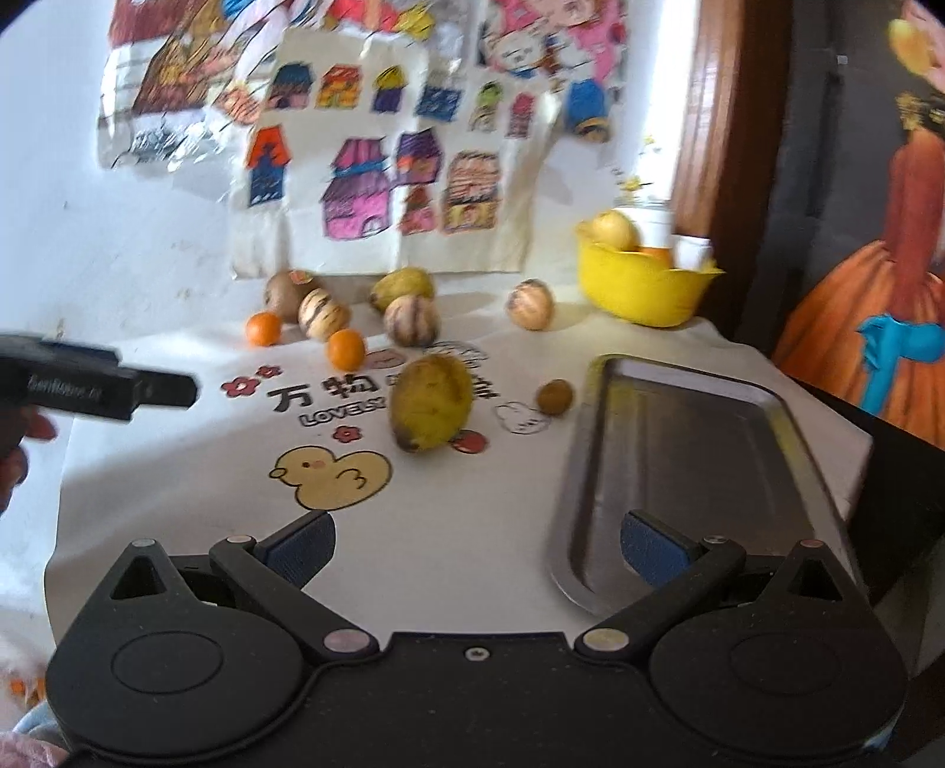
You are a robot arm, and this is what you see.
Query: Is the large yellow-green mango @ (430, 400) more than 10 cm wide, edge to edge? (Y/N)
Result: N
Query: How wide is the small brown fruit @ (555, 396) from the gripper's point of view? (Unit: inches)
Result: Just about 1.1 in.
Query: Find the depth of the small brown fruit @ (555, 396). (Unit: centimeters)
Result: Close to 32.7 cm.
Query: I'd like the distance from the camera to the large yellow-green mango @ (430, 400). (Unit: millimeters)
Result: About 257 mm from the camera.
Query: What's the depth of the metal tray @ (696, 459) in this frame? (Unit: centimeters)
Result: Looks like 30.3 cm.
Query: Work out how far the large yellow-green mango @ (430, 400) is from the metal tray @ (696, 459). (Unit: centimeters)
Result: 20.2 cm or so.
